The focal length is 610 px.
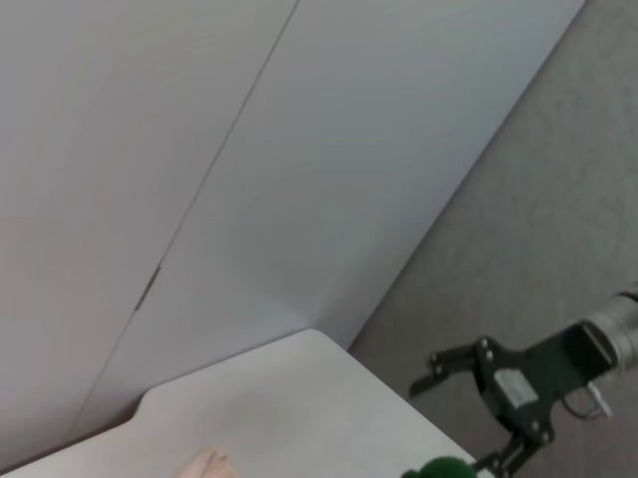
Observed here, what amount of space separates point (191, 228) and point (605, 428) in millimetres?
878

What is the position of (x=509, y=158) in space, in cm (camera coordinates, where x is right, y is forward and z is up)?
(34.7, 107.3, 14.6)

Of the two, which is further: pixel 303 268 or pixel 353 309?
pixel 353 309

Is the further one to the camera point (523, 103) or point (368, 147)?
point (523, 103)

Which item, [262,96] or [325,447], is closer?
[262,96]

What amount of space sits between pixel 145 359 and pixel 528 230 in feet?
2.467

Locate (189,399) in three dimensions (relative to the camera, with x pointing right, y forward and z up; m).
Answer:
(-0.123, 0.615, -0.160)

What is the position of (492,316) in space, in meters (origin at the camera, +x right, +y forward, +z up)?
(0.330, 1.114, -0.136)

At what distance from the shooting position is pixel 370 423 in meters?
0.760

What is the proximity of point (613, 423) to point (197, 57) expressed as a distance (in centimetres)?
97.3

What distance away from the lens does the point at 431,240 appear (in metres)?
1.154

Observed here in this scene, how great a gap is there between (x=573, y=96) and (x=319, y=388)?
65.0cm

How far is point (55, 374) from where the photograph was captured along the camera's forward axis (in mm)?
454

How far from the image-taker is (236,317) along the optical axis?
2.160 ft

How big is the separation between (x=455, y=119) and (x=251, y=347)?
1.343ft

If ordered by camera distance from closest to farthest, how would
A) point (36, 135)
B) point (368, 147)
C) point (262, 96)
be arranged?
point (36, 135) < point (262, 96) < point (368, 147)

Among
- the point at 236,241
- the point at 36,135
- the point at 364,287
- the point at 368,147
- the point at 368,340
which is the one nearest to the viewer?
the point at 36,135

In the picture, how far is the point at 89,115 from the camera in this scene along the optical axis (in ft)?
1.069

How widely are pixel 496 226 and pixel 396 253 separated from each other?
0.199m

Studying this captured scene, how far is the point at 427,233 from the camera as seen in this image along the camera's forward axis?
115.3cm

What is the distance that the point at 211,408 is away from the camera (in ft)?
2.036

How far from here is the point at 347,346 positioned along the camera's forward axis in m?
1.187

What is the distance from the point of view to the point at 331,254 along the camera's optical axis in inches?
30.59
